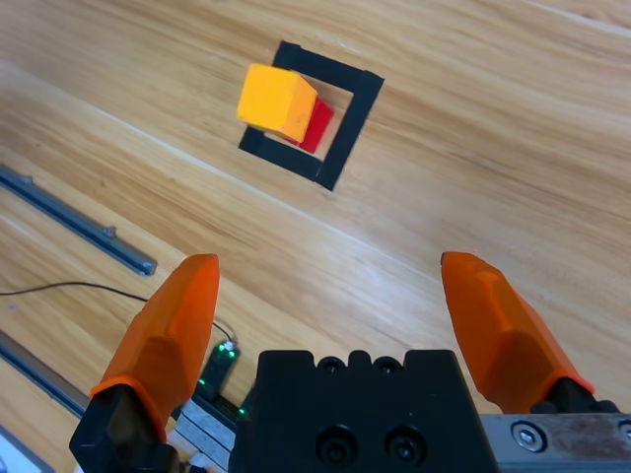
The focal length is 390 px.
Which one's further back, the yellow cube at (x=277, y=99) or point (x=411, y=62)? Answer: point (x=411, y=62)
